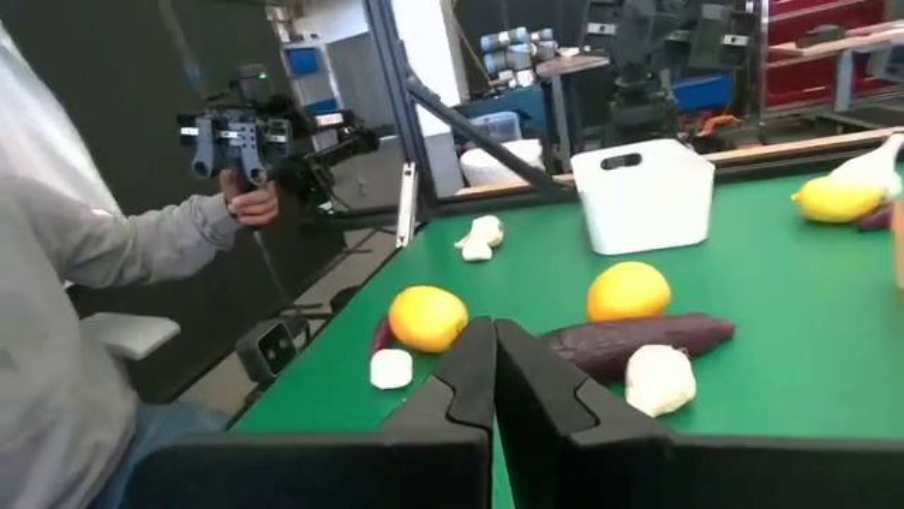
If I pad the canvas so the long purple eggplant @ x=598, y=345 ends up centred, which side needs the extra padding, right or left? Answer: Right.
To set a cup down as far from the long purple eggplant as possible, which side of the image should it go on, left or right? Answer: Left.
